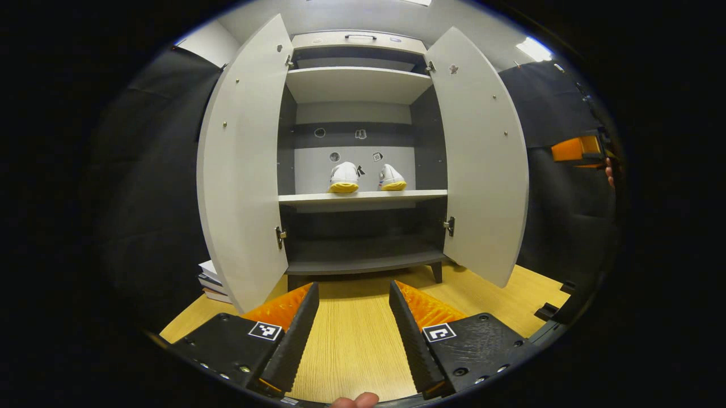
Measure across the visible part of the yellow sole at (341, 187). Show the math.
True size ≈ 6.4 cm
Edges: (329, 187), (358, 187)
Size in the image = 358 − 329 = 29 px
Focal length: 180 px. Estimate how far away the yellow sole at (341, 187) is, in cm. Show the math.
Distance from the camera = focal length × true size / size in the image = 180 × 6.4 / 29 = 39.7 cm
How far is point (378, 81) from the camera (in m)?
0.480
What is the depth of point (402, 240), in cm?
62.0
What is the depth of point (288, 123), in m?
0.513
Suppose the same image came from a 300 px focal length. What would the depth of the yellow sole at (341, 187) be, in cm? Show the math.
Distance from the camera = focal length × true size / size in the image = 300 × 6.4 / 29 = 66.2 cm
